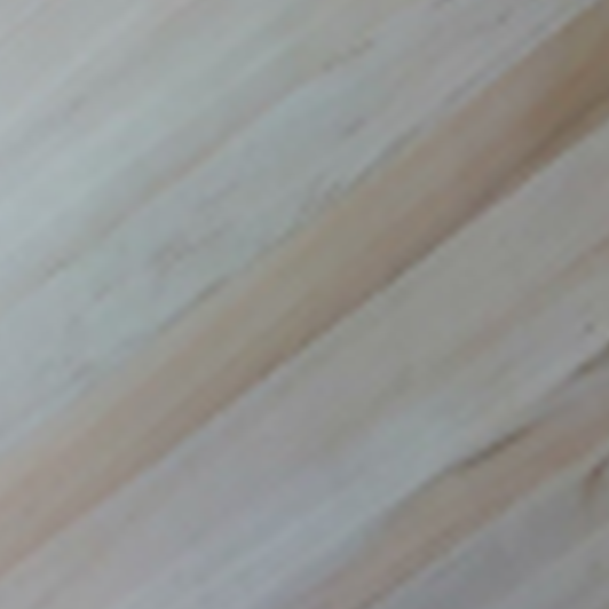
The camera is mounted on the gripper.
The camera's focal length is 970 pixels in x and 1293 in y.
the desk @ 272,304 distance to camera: 35 centimetres
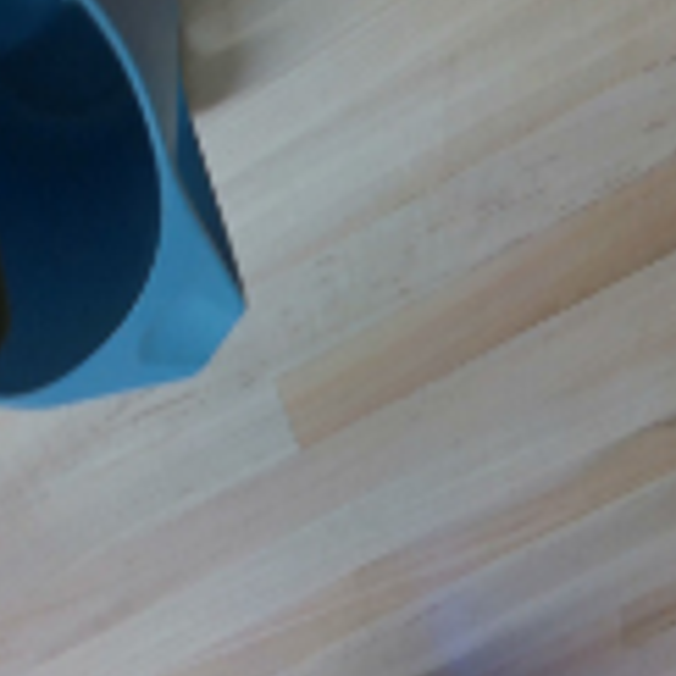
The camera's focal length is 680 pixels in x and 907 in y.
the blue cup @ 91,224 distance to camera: 21 centimetres
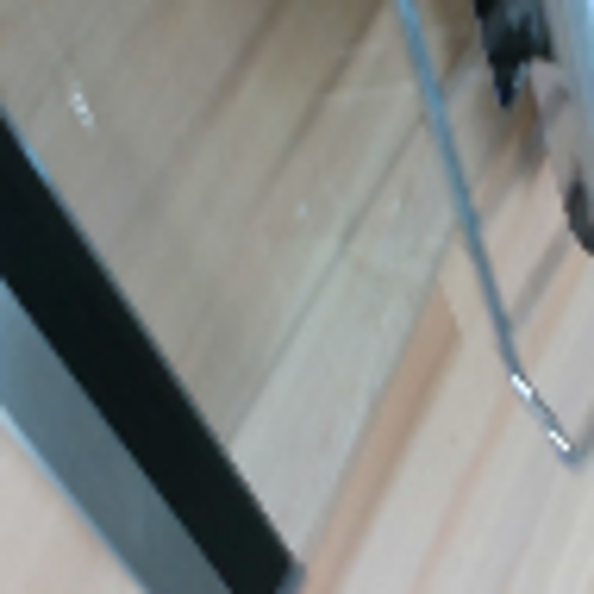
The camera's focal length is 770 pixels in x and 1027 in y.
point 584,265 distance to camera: 36 centimetres
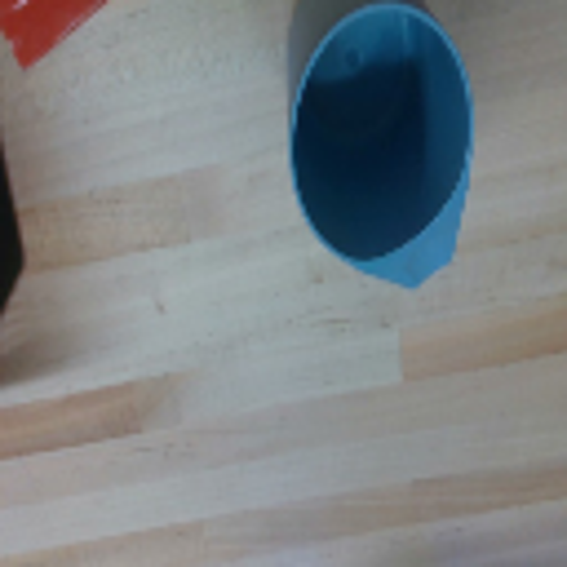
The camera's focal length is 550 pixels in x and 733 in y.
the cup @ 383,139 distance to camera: 33 centimetres
